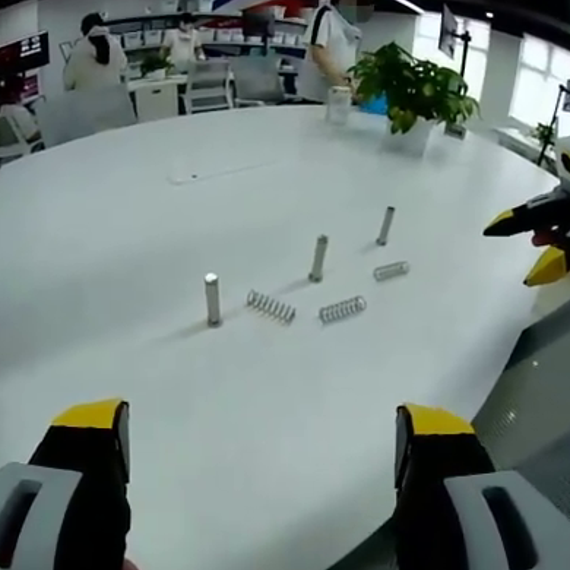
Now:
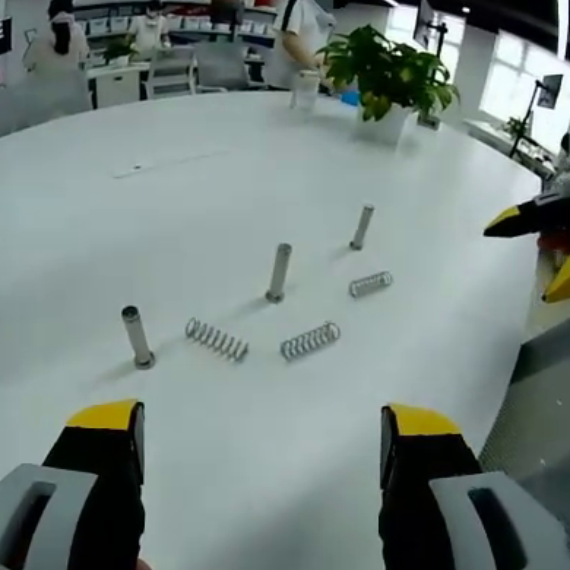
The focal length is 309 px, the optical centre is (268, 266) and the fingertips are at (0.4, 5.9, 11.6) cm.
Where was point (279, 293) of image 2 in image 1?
[319, 275]
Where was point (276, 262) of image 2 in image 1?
[317, 250]
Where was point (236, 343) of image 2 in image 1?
[286, 308]
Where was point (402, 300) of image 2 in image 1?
[418, 285]
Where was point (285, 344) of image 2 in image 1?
[323, 310]
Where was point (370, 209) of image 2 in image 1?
[392, 209]
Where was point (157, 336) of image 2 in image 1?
[225, 302]
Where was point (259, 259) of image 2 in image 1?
[302, 249]
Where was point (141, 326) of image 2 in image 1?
[217, 291]
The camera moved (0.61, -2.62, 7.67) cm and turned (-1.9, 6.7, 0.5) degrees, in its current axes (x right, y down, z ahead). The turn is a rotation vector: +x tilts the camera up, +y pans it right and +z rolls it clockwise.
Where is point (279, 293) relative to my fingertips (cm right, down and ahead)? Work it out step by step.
Same point in image 1: (319, 275)
Lens distortion: small
Corrected for the turn = (319, 275) rotated by (1.9, -6.7, -0.5) degrees = (282, 264)
Shift in y = 264 - 293 = -29 px
Pixels from centre = 264 - 266 = -2 px
Depth = (focal length × move down - pixels from centre × move ahead) / shift = (309 × (-2.62) - (-2) × 7.67) / (-29) = (-809.58 - (-15.34)) / (-29) = -794.24 / (-29) = 27.4 cm
Right of the camera = (x - centre x) × depth / focal length = (279 - 268) × 27.4 / 309 = 1.0 cm
Down from the camera = (y - centre y) × depth / focal length = (293 - 266) × 27.4 / 309 = 2.4 cm
From the fingertips = (right, down, depth) - fingertips = (1.0, 2.4, 27.4) - (0.4, 5.9, 11.6) = (0.6, -3.5, 15.8) cm
Would the fingertips close on that exact spot? no
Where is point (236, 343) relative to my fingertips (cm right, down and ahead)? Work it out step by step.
Same point in image 1: (286, 308)
Lens distortion: small
Corrected for the turn = (286, 308) rotated by (1.9, -6.7, -0.5) degrees = (250, 298)
Shift in y = 298 - 343 = -45 px
Pixels from centre = 298 - 266 = 32 px
Depth = (focal length × move down - pixels from centre × move ahead) / shift = (309 × (-2.62) - 32 × 7.67) / (-45) = (-809.58 - 245.44) / (-45) = -1055.02 / (-45) = 23.4 cm
Right of the camera = (x - centre x) × depth / focal length = (236 - 268) × 23.4 / 309 = -2.4 cm
Down from the camera = (y - centre y) × depth / focal length = (343 - 266) × 23.4 / 309 = 5.8 cm
From the fingertips = (right, down, depth) - fingertips = (-2.4, 5.8, 23.4) - (0.4, 5.9, 11.6) = (-2.8, -0.1, 11.8) cm
Would the fingertips close on that exact spot? no
